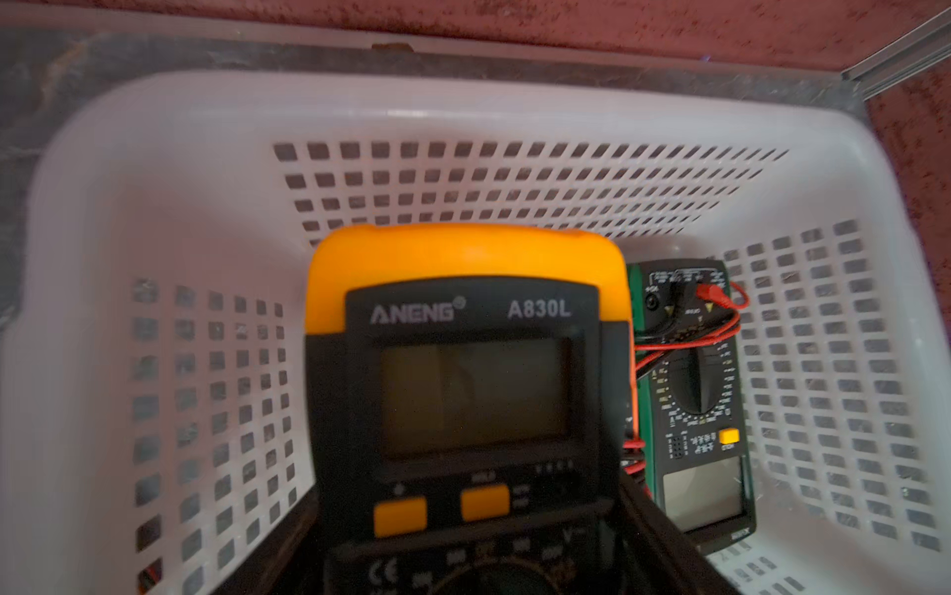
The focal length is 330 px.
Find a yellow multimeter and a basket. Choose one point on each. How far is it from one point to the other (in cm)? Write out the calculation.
Yellow multimeter: at (463, 268), depth ≈ 6.8 cm
Basket: at (360, 93), depth ≈ 10.6 cm
Difference in the image plane ≈ 6.4 cm
Depth difference = 10.6 − 6.8 = 3.8 cm
Distance = √(difference in the image plane² + depth difference²) = √(6.4² + 3.8²) = 7.4 cm
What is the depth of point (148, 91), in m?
0.091
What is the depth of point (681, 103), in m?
0.144
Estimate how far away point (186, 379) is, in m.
0.110
